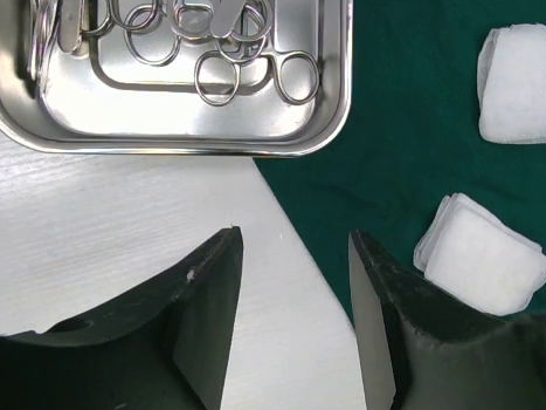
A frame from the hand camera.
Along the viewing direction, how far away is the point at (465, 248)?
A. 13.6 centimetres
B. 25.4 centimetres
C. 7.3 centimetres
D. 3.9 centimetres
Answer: B
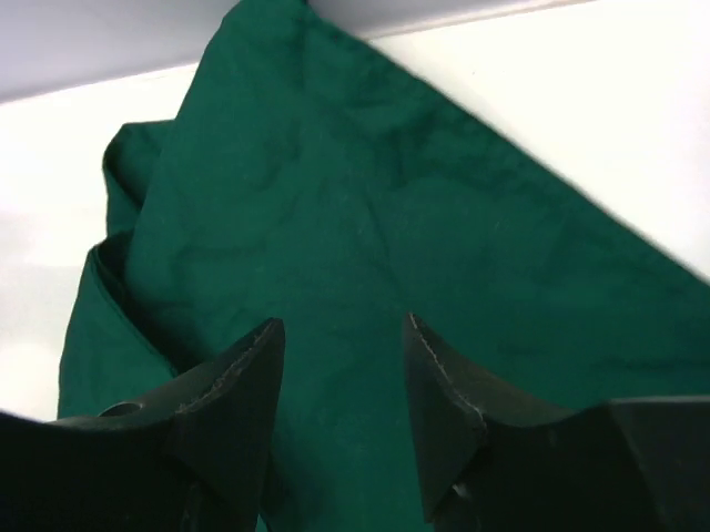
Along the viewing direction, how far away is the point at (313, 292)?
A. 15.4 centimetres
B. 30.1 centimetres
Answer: B
